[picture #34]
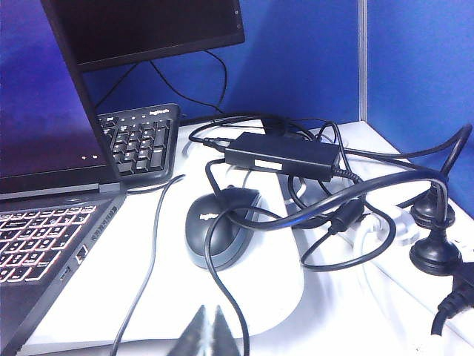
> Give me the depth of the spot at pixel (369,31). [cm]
56.4 centimeters
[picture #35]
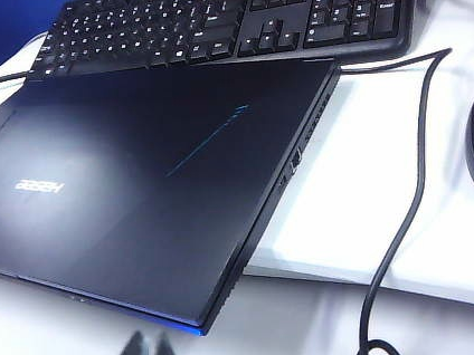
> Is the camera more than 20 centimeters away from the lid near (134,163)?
yes
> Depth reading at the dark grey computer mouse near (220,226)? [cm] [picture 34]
27.0 centimeters
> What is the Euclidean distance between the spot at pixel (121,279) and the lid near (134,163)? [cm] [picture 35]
10.6 centimeters
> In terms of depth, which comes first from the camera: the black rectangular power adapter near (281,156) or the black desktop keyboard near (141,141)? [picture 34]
the black rectangular power adapter
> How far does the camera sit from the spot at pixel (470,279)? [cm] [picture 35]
24.9 centimeters
